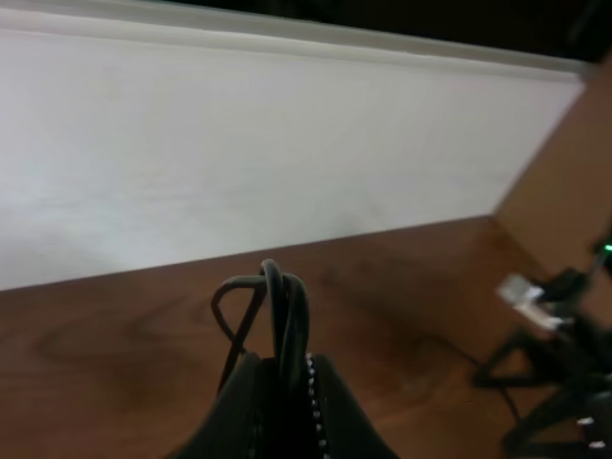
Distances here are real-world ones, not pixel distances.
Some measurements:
pixel (253, 218) → pixel (574, 412) length	49.1 centimetres
straight-line distance pixel (161, 293) to pixel (221, 160)	22.5 centimetres
camera-to-pixel (180, 65) distance	45.0 centimetres
depth to pixel (388, 73)	59.9 centimetres
pixel (253, 218) distance to camera	67.9 centimetres
measured depth of pixel (161, 293)	61.8 centimetres
